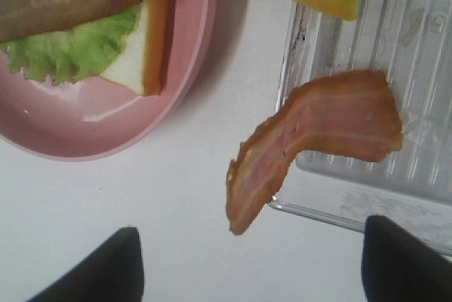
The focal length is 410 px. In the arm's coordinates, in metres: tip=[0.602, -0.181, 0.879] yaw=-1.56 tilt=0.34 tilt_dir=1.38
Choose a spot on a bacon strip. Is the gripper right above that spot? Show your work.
Bacon strip: pixel (344, 115)
Where the gripper would land: (309, 143)
Offset right in the picture ≈ 0.017 m
Offset up in the picture ≈ 0.015 m
Picture right, in the arm's axes = (cos(yaw), sin(yaw)) = (cos(-1.56), sin(-1.56)) = (0.011, -1.000)
Picture up, in the arm's axes = (-sin(yaw), cos(yaw)) = (1.000, 0.011)
Move = offset right × picture right + offset up × picture up = 0.017 × (0.011, -1.000) + 0.015 × (1.000, 0.011) = (0.015, -0.017) m
New position = tip + move = (0.602, -0.181) + (0.015, -0.017) = (0.617, -0.198) m
Distance to move = √(0.015² + (-0.017)²) = 0.023 m
Lined up (within 0.02 m)? 0.023 ≥ 0.02, so no
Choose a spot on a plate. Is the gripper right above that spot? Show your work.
Plate: pixel (89, 119)
Where the gripper would land: (309, 143)
Offset right in the picture ≈ -0.151 m
Offset up in the picture ≈ -0.003 m
Picture right, in the arm's axes = (cos(yaw), sin(yaw)) = (cos(-1.56), sin(-1.56)) = (0.011, -1.000)
Picture up, in the arm's axes = (-sin(yaw), cos(yaw)) = (1.000, 0.011)
Move = offset right × picture right + offset up × picture up = -0.151 × (0.011, -1.000) + (-0.003) × (1.000, 0.011) = (-0.005, 0.151) m
New position = tip + move = (0.602, -0.181) + (-0.005, 0.151) = (0.597, -0.030) m
Distance to move = √((-0.005)² + 0.151²) = 0.151 m
Lined up (within 0.02 m)? 0.151 ≥ 0.02, so no
